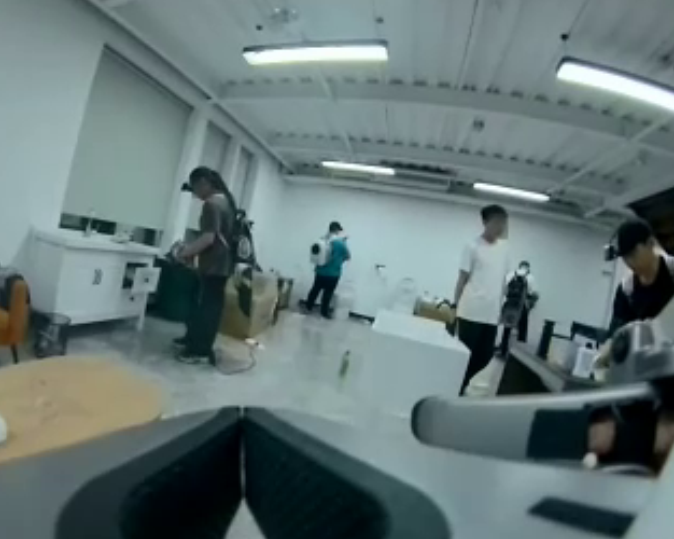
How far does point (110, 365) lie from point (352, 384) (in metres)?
2.145

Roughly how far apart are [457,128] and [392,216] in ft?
5.924

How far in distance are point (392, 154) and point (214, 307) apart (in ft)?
11.826

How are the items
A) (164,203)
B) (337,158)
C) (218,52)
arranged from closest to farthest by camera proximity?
(218,52) < (164,203) < (337,158)

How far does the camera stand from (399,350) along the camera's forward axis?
2454mm

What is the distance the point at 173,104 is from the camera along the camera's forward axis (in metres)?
3.142

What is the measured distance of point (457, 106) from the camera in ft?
9.961

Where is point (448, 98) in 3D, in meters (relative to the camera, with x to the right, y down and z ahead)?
(1.179, -1.655, 3.050)

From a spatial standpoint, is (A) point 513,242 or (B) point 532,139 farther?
(A) point 513,242

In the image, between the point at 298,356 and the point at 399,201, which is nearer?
the point at 298,356

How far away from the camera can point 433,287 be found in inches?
208.04

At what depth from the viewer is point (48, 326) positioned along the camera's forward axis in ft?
5.128

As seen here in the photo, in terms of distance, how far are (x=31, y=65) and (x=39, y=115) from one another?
37.6 centimetres

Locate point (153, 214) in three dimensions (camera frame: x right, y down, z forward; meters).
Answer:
(-2.068, -0.629, 3.264)

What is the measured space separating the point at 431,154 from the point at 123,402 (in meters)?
4.825

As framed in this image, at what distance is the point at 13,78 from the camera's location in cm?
124.3

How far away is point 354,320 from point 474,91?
3943 millimetres

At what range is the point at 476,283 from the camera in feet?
8.352

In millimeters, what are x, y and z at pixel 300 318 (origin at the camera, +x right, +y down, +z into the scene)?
(-560, 772, 5125)

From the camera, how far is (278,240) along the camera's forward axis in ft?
18.128

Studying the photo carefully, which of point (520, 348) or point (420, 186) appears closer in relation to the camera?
point (520, 348)

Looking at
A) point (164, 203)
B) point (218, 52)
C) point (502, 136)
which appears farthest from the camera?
point (502, 136)

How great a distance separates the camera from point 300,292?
5.541 metres
